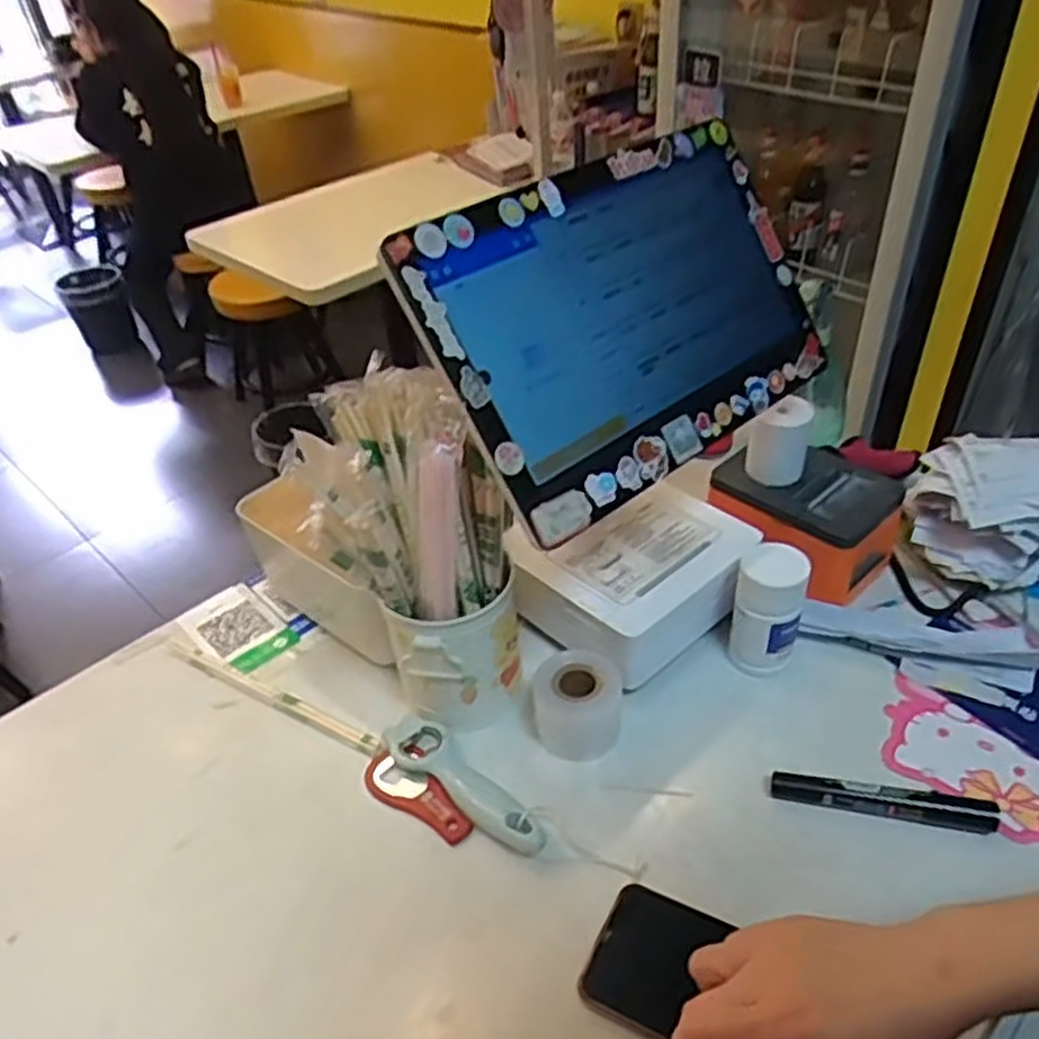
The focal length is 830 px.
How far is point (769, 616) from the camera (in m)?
0.588
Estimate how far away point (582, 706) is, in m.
0.560
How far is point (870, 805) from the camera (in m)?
0.530
